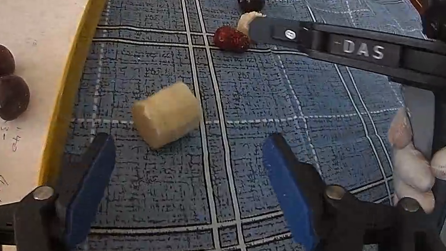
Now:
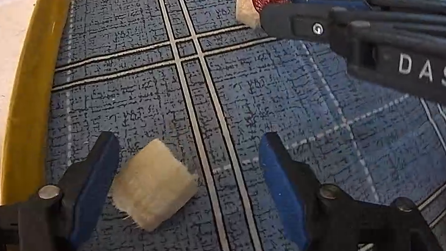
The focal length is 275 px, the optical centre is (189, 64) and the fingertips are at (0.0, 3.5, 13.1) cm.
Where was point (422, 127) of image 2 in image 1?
[359, 138]
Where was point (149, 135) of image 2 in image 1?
[163, 88]
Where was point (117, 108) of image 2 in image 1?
[141, 64]
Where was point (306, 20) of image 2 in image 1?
[282, 28]
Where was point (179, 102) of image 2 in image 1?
[188, 72]
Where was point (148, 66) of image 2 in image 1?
[168, 43]
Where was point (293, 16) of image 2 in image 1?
[274, 25]
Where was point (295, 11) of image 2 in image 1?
[275, 22]
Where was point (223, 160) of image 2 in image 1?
[214, 116]
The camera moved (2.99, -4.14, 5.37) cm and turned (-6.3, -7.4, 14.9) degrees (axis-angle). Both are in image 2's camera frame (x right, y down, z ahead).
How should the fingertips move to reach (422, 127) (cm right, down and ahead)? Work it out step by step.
Same point in image 1: (359, 138)
Lens distortion: too large to triangulate
Depth ≈ 12.8 cm
Right of the camera ≈ 15.2 cm
Down from the camera ≈ 4.1 cm
Offset = (right, down, depth) - fingertips = (15.2, 4.1, 12.8) - (0.0, 3.5, 13.1) = (15.2, 0.6, -0.3) cm
Is that point where the fingertips would close? no
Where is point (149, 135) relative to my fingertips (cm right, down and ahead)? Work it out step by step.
Same point in image 1: (163, 88)
Lens distortion: small
Without the rotation = (163, 88) rotated by (6.3, 7.4, -14.9) degrees = (201, 59)
Disparity in y = 59 - 135 = -76 px
Pixels from centre = 59 - 64 = -5 px
Depth = (focal length × move down - pixels from centre × move ahead) / disparity = (275 × (-4.14) - (-5) × 5.37) / (-76) = (-1138.5 - (-26.85)) / (-76) = -1111.65 / (-76) = 14.6 cm
Right of the camera ≈ -2.2 cm
Down from the camera ≈ 3.9 cm
Offset = (right, down, depth) - fingertips = (-2.2, 3.9, 14.6) - (0.0, 3.5, 13.1) = (-2.2, 0.4, 1.5) cm
Is that point where the fingertips would close? maybe
